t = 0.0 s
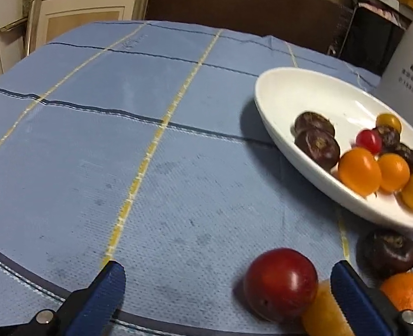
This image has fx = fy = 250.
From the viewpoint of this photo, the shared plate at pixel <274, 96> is 263 mm away.
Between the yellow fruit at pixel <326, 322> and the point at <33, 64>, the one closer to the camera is the yellow fruit at pixel <326, 322>.
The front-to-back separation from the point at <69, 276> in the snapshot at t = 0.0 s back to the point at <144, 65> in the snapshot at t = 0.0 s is 203 mm.
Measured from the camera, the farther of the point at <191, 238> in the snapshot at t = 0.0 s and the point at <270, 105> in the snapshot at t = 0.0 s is the point at <270, 105> in the snapshot at t = 0.0 s.
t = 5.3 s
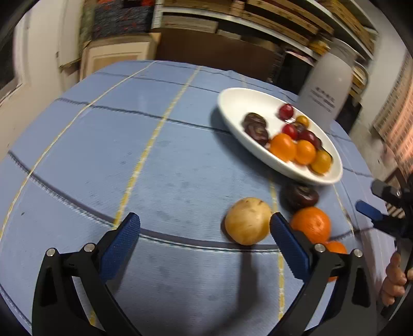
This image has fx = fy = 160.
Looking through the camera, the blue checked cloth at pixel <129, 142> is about 184 mm away.
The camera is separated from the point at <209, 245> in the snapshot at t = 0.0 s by 150 mm.
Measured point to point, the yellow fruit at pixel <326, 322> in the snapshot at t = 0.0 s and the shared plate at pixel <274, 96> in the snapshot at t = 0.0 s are 227 mm apart.
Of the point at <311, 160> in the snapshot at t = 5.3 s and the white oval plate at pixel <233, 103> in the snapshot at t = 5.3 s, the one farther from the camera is the white oval plate at pixel <233, 103> in the snapshot at t = 5.3 s.
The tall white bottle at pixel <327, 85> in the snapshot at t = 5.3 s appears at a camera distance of 285 mm.
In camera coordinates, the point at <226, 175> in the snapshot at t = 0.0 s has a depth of 194 mm.
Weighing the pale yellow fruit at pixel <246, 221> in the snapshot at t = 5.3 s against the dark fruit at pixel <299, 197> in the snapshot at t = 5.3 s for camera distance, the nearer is the pale yellow fruit.
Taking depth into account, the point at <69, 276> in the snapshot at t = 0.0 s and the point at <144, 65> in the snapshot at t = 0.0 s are 288 mm apart.
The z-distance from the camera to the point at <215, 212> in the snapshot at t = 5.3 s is 149 mm.
